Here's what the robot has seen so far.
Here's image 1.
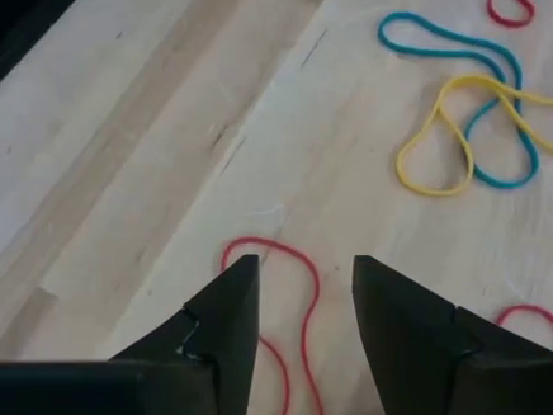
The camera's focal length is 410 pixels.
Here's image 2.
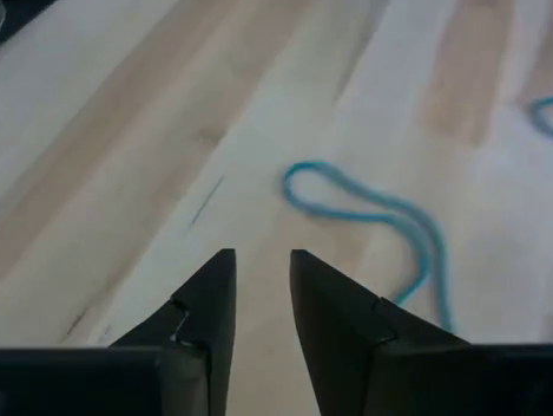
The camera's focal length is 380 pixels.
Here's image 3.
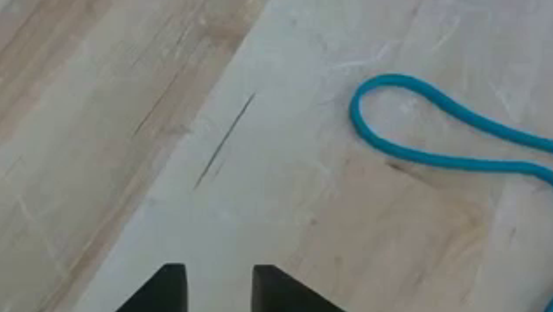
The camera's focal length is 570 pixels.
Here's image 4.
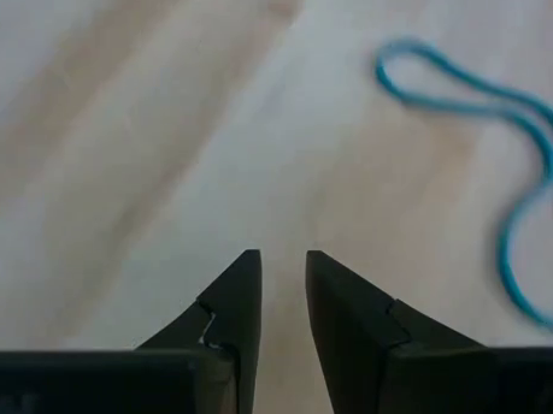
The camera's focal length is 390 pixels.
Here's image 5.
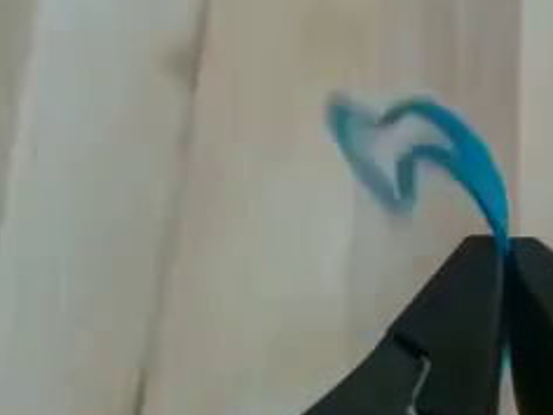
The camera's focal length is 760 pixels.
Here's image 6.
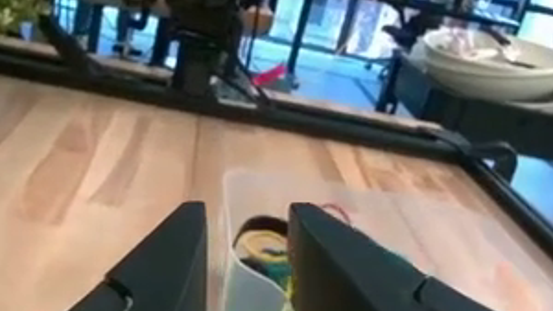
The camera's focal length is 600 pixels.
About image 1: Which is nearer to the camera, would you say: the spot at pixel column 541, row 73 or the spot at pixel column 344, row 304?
The spot at pixel column 344, row 304 is closer.
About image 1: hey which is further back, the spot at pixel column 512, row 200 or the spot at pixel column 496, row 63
The spot at pixel column 496, row 63 is more distant.
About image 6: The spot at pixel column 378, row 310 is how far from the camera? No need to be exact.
72 millimeters, roughly.
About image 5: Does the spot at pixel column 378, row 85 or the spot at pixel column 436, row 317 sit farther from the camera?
The spot at pixel column 378, row 85 is farther.
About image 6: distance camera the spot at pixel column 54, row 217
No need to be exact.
Its depth is about 445 millimeters.
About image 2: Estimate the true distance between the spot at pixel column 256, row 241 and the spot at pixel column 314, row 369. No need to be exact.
I get 95 millimeters.
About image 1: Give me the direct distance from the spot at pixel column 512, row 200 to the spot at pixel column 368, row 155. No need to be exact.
It comes to 75 millimeters.
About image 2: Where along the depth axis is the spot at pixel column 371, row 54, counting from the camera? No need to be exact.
259 millimeters.
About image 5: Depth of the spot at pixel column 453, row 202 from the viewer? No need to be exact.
Estimated at 200 millimeters.
